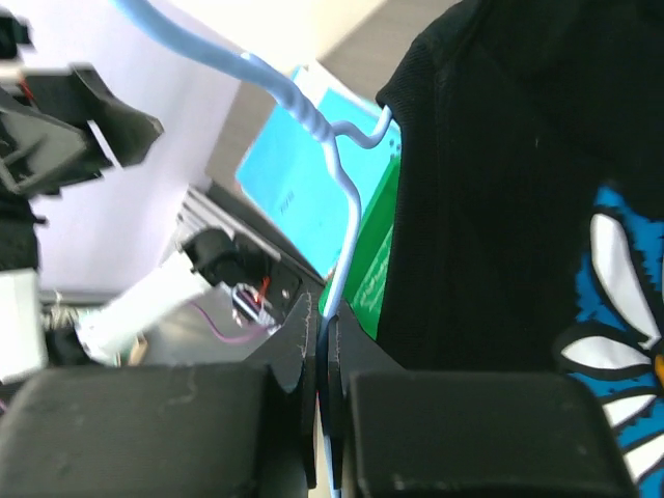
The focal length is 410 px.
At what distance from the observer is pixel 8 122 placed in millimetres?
313

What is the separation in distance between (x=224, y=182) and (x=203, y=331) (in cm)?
31.3

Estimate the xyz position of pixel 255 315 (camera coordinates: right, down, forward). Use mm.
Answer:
(-141, 123, 740)

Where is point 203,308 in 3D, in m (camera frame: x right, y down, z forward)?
(-0.267, 0.124, 0.837)

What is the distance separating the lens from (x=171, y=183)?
886mm

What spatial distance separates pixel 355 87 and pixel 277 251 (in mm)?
308

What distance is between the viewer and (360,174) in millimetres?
611

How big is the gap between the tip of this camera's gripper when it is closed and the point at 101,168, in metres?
0.327

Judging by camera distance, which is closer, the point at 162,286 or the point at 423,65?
the point at 423,65

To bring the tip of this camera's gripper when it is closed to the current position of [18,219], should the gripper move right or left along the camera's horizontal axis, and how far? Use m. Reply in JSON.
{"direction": "left", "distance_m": 0.318}

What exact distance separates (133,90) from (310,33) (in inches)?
13.60

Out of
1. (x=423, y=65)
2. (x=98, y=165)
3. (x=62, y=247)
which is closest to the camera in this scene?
(x=423, y=65)

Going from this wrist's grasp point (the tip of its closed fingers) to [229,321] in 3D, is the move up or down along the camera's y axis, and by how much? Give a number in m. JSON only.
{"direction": "down", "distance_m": 0.122}

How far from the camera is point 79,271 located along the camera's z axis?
2.700 feet

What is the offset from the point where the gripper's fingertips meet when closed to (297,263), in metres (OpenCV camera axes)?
(-0.059, 0.007, 0.549)

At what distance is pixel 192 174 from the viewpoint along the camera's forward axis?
90.9 centimetres

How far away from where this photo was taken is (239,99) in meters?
0.864

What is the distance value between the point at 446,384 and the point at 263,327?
719mm

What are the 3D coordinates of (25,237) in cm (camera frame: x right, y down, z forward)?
(-32.7, -1.2, 42.6)

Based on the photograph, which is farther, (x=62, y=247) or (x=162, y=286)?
(x=62, y=247)

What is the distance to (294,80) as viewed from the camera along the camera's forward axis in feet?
2.376

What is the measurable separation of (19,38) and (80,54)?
36.3 cm

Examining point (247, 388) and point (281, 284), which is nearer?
point (247, 388)

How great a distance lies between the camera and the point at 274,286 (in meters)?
0.708

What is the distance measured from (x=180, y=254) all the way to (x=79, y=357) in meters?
0.201

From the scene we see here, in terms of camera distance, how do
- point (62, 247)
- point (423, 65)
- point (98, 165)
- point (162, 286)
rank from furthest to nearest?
point (62, 247)
point (162, 286)
point (98, 165)
point (423, 65)

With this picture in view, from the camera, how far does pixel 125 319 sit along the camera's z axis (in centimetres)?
58.9
